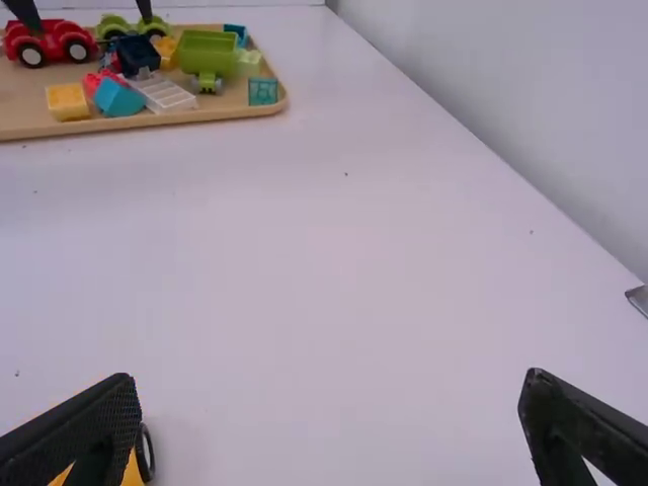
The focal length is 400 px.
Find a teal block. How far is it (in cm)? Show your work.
Location: (115, 100)
Edges: (110, 116), (126, 87)
Size in pixels = √((126 - 110)² + (116 - 87)²) = 33 px
Physical size ≈ 3.4 cm
Depth = focal length · physical size / size in pixels = 400 · 3.4 / 33 = 41.2 cm
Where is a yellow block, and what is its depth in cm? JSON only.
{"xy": [66, 98], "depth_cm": 38.4}
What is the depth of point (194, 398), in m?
0.221
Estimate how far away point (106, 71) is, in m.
0.426
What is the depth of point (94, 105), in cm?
41.9
